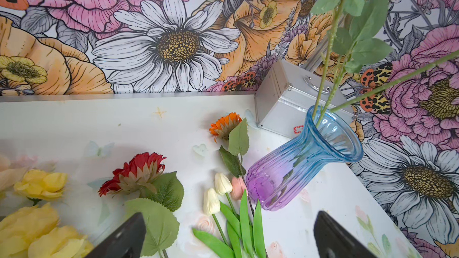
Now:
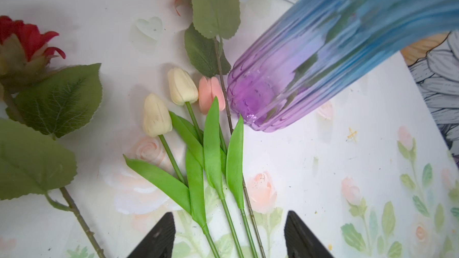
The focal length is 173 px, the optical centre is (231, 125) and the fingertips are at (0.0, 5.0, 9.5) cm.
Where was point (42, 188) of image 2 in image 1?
[156, 249]
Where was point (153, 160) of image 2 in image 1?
[208, 232]
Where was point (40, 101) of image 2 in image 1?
[153, 194]
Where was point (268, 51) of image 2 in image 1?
[270, 166]
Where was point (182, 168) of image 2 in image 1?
[226, 238]
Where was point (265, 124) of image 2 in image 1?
[271, 206]
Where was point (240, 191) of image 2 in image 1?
[264, 254]
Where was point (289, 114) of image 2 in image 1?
[283, 199]
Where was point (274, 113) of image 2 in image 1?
[275, 199]
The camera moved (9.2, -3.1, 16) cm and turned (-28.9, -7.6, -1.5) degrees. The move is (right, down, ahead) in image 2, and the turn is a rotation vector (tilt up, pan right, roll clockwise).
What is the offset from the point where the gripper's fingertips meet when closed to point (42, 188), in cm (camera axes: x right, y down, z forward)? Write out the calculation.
In image 1: (156, 249)
Lens distortion: small
With the camera's turn undone = (156, 249) rotated by (28.9, 7.6, 1.5) degrees = (191, 142)
Disparity in x = 191 - 42 = 149 px
Pixels from centre = 191 - 231 = -40 px
Depth = (focal length × move right - pixels from centre × move ahead) / disparity = (173 × 9.2 - (-40) × 16) / 149 = (1591.6 - (-640)) / 149 = 2231.6 / 149 = 15.0 cm
Right of the camera ≈ -16.5 cm
Down from the camera ≈ 5.2 cm
Offset = (right, down, depth) - fingertips = (-16.5, 5.2, 15.0) - (0.0, 5.0, 9.5) = (-16.5, 0.2, 5.5) cm
Would closing now pinch that exact spot? no
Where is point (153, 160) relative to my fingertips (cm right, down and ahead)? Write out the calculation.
In image 1: (208, 232)
Lens distortion: small
With the camera's turn undone = (208, 232) rotated by (28.9, 7.6, 1.5) degrees = (232, 133)
Disparity in x = 232 - 153 = 79 px
Pixels from centre = 232 - 231 = 1 px
Depth = (focal length × move right - pixels from centre × move ahead) / disparity = (173 × 9.2 - 1 × 16) / 79 = (1591.6 - 16) / 79 = 1575.6 / 79 = 19.9 cm
Right of the camera ≈ -9.0 cm
Down from the camera ≈ 3.8 cm
Offset = (right, down, depth) - fingertips = (-9.0, 3.8, 19.9) - (0.0, 5.0, 9.5) = (-9.0, -1.2, 10.4) cm
Would closing now pinch that exact spot? no
